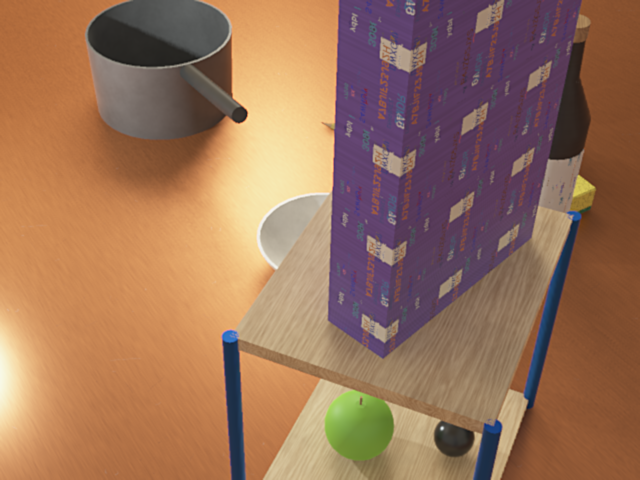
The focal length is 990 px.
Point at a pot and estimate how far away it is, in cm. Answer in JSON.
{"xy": [163, 89], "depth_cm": 131.4}
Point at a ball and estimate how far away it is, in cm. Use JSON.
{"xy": [453, 439], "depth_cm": 93.6}
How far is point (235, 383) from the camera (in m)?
0.774
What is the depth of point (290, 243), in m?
1.201
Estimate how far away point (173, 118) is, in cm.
134.8
